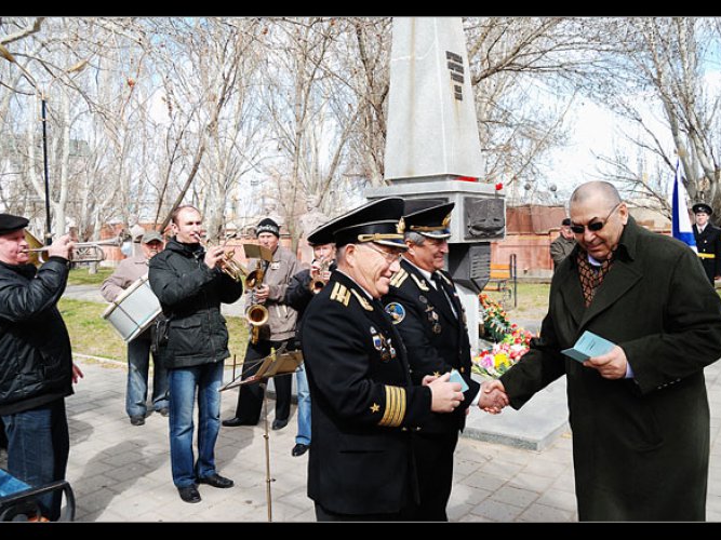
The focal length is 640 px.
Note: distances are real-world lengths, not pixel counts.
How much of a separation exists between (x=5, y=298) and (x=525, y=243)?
25.1 metres

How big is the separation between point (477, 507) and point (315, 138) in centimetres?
2542

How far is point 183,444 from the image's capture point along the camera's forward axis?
4837mm

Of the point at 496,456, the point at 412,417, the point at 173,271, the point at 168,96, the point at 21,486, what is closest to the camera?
the point at 412,417

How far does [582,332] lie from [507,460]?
289cm

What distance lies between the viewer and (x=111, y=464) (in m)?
5.74

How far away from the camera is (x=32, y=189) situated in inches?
1110

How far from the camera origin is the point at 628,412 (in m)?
2.96

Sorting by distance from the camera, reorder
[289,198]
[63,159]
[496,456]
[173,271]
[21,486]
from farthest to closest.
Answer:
[289,198], [63,159], [496,456], [173,271], [21,486]

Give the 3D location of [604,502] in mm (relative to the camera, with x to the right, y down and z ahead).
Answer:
(1165, 1111, 3058)

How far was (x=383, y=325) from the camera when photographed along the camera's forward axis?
9.72 ft

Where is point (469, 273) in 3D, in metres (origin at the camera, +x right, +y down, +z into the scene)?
(1.33, 0.05, 7.80)

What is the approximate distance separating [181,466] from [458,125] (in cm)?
509

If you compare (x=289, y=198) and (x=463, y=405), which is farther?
(x=289, y=198)

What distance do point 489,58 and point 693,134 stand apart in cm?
699

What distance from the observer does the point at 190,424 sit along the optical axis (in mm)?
4892

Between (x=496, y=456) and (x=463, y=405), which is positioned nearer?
(x=463, y=405)

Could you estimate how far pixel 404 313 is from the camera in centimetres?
357

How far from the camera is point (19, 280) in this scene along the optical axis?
3.86 m

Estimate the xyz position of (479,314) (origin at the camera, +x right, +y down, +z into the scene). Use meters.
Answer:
(1.75, 0.66, 9.46)

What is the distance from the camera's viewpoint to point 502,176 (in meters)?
21.9

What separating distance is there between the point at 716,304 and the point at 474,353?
209 inches

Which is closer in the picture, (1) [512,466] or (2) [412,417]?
(2) [412,417]
